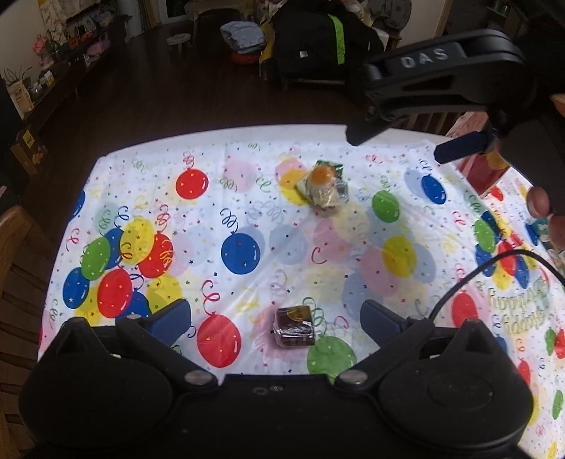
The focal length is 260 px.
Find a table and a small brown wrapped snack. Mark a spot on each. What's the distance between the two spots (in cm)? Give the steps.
Table: pixel (247, 169), depth ~ 31.3 cm
Small brown wrapped snack: pixel (295, 326), depth ~ 20.3 cm
Gap in the image plane ~ 16.4 cm
Depth gap = 31.3 - 20.3 = 11.0 cm
Distance = sqrt(gap in the image plane**2 + depth gap**2) = sqrt(16.4**2 + 11.0**2) = 19.7 cm
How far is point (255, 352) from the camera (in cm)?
21.4
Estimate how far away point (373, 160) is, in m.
0.336
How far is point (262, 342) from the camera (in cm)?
21.8
